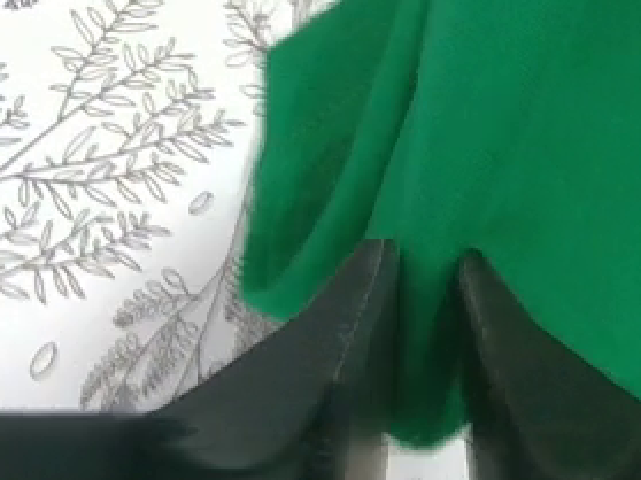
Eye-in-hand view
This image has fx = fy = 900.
* **farther from camera (the spot at pixel (x=253, y=375) vs the spot at pixel (x=33, y=42)):** spot at pixel (x=33, y=42)
* **farther from camera (the spot at pixel (x=589, y=281) vs the spot at pixel (x=12, y=93)):** spot at pixel (x=12, y=93)
* **3D dist the spot at pixel (x=589, y=281) to the spot at pixel (x=253, y=375) (centimeters):** 9
* **distance from camera to the spot at pixel (x=318, y=40) (centimeters):** 18
